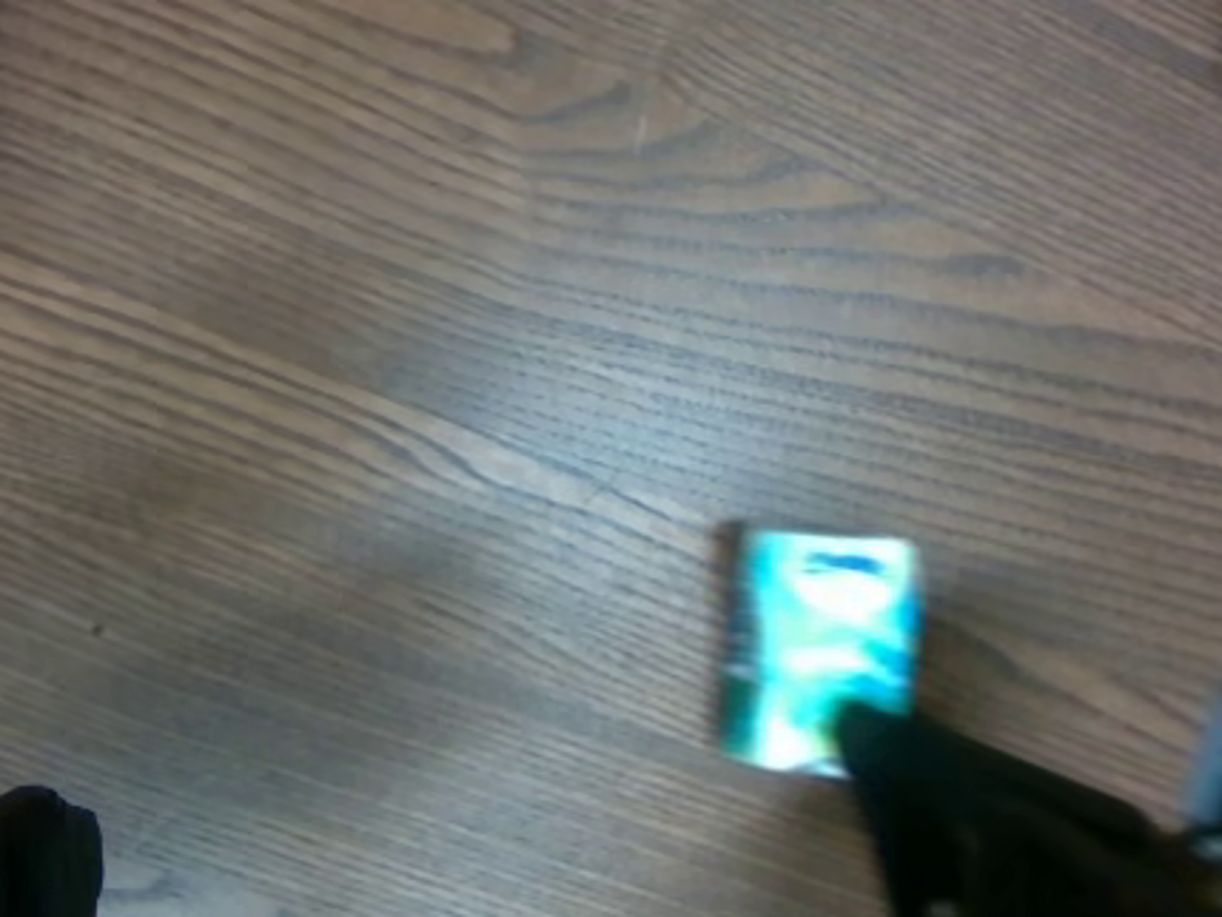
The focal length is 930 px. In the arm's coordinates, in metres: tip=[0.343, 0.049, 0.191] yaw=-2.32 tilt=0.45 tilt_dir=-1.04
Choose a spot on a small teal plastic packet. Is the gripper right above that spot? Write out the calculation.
Small teal plastic packet: pixel (827, 588)
Where the gripper would land: (433, 605)
Gap right in the image ~ 0.121 m
Gap up in the image ~ 0.008 m
Image right, in the arm's axes = (cos(yaw), sin(yaw)) = (cos(-2.32), sin(-2.32)) = (-0.681, -0.732)
Image up, in the arm's axes = (-sin(yaw), cos(yaw)) = (0.732, -0.681)
Move = gap right * image right + gap up * image up = 0.121 * (-0.681, -0.732) + 0.008 * (0.732, -0.681) = (-0.077, -0.094) m
New position = tip + move = (0.343, 0.049) + (-0.077, -0.094) = (0.266, -0.045) m
Length of the move = sqrt((-0.077)**2 + (-0.094)**2) = 0.122 m
Lined up (within 0.02 m)? 0.122 >= 0.02, so no
